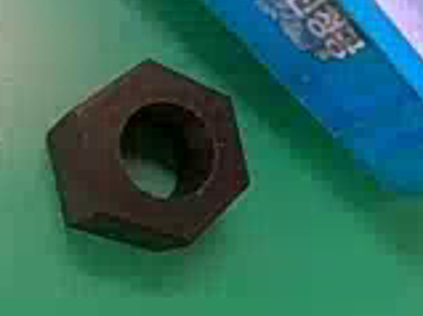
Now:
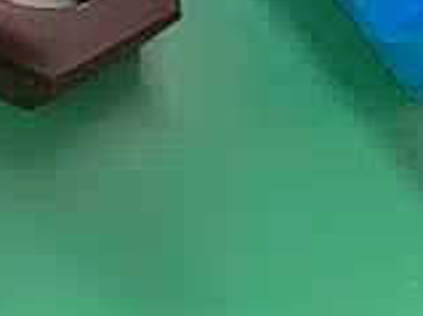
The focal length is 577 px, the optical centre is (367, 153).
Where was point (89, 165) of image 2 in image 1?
[190, 281]
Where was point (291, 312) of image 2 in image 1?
out of view
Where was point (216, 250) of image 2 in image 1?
out of view
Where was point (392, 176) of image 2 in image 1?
[383, 252]
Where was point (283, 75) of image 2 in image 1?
[301, 195]
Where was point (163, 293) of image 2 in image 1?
out of view
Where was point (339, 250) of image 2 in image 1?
[353, 312]
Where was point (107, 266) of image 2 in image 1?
out of view
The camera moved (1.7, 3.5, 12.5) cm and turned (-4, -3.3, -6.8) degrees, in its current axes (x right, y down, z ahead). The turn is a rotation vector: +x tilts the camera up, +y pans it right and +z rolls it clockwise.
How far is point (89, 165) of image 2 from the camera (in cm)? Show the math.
Match in image 1: (190, 281)
Lens distortion: small
Corrected for the turn = (190, 281) rotated by (4, 3.3, 6.8) degrees = (216, 218)
Parallax in x = 216 - 89 = 127 px
Pixels from centre = 216 - 367 = -151 px
Depth = (focal length * move right - pixels from centre * move ahead) / parallax = (577 * 1.7 - (-151) * 12.5) / 127 = (980.9 - (-1887.5)) / 127 = 2868.4 / 127 = 22.6 cm
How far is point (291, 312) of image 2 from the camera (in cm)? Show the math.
Match in image 1: out of view, so can't triangulate
Depth by eye ≈ 26.8 cm
